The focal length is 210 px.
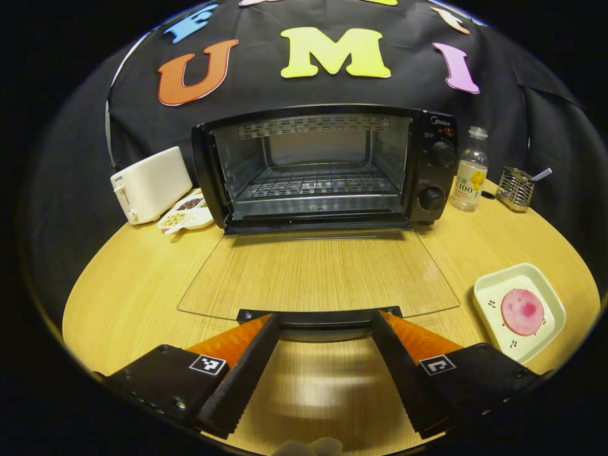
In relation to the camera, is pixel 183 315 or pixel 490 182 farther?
pixel 490 182

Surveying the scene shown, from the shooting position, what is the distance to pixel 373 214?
257 millimetres

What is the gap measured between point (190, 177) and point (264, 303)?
54.5 cm

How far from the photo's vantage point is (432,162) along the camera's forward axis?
19.4cm

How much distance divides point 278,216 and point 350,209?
9.9 centimetres

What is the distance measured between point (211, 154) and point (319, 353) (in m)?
0.274

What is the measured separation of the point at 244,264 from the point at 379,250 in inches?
6.75

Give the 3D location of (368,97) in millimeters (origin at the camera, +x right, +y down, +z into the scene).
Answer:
(164, -421, 436)

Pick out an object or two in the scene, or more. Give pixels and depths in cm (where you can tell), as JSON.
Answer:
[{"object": "white square plate", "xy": [489, 297], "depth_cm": 13.3}, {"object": "black electric oven", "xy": [432, 164], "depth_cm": 19.6}, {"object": "wire holder", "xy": [515, 188]}, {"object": "divided snack dish", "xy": [185, 212], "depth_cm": 37.3}, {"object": "white toaster", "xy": [151, 183]}, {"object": "small bottle", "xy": [470, 177], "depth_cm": 24.9}]

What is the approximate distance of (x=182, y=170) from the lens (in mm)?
472

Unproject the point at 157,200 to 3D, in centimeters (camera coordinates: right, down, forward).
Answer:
(-34.4, -7.3, 37.6)

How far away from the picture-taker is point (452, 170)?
195 millimetres

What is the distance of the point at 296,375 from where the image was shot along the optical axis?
120mm

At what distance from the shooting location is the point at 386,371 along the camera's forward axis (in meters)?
0.111

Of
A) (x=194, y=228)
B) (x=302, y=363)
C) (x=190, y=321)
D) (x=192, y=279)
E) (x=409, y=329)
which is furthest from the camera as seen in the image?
(x=194, y=228)

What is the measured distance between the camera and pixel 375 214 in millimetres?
257

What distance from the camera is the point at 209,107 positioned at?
1.498 ft

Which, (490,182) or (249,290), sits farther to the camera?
(490,182)
